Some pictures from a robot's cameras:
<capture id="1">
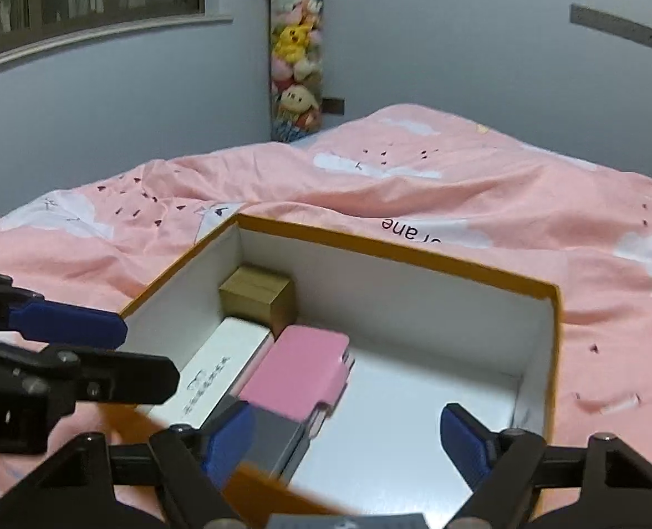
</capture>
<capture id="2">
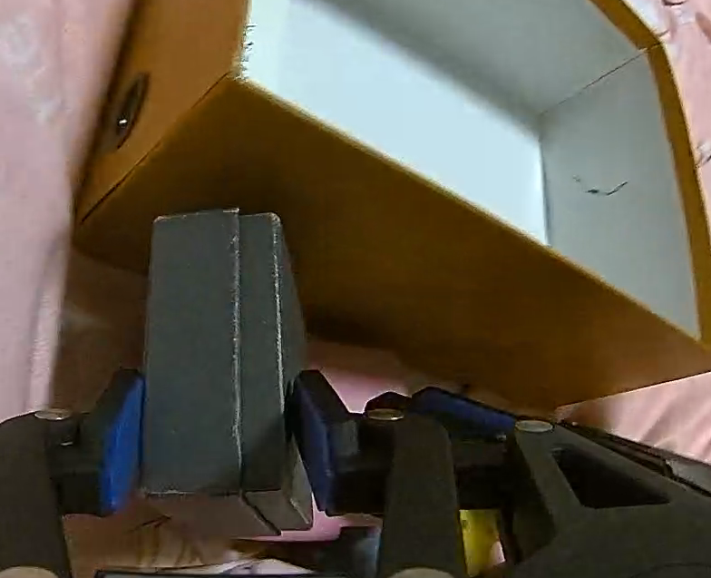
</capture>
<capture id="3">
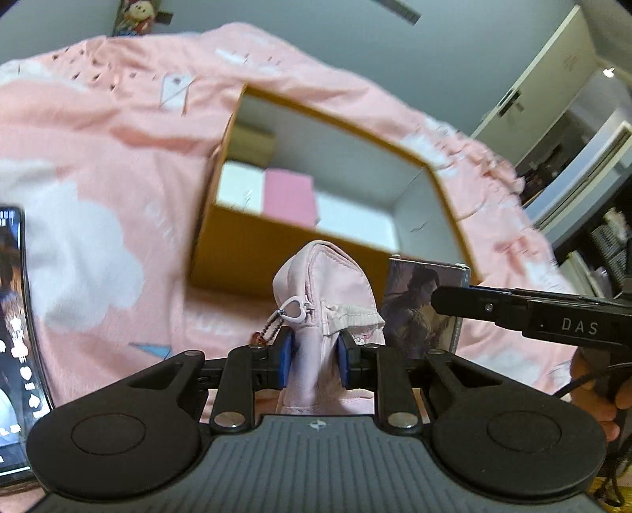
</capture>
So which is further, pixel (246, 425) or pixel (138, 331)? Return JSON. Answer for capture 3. {"result": "pixel (138, 331)"}
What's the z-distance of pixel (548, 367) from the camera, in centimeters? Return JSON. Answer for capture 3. {"result_cm": 28.6}
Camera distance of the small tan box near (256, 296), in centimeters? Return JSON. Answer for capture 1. {"result_cm": 37.5}
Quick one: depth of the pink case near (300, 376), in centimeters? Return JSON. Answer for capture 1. {"result_cm": 34.2}
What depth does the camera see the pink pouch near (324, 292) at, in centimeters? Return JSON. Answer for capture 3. {"result_cm": 14.6}
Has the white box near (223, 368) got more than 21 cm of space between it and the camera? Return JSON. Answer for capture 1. {"result": true}
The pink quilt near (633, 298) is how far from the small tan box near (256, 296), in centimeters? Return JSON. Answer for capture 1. {"result_cm": 43.9}
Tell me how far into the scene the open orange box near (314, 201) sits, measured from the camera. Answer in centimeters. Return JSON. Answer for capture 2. {"result_cm": 18.7}
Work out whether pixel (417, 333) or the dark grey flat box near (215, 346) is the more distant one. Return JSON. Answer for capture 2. {"result": "pixel (417, 333)"}
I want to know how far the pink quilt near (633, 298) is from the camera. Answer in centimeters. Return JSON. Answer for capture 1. {"result_cm": 40.7}
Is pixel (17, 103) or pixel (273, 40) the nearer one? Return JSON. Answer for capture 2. {"result": "pixel (17, 103)"}
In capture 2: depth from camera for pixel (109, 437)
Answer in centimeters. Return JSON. {"result_cm": 10.5}
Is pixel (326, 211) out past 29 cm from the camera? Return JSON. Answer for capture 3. {"result": true}
